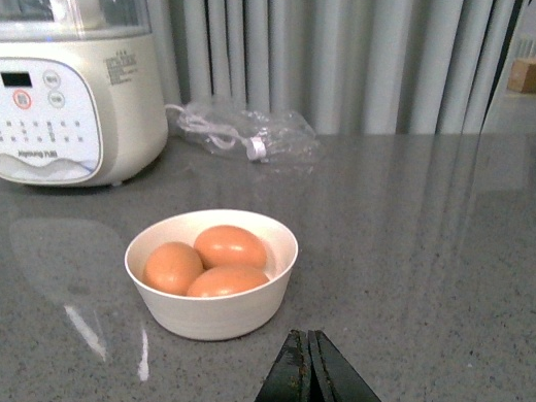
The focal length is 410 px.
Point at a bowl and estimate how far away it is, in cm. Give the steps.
Location: (226, 316)
Opposite edges: (129, 274), (290, 274)
Size in pixels = 290 - 129 = 161 px
Physical size ≈ 10.6 cm
Depth = focal length · physical size / size in pixels = 410 · 10.6 / 161 = 27.0 cm
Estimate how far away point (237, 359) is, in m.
0.26
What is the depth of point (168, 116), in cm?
69.1
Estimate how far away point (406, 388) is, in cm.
23.9
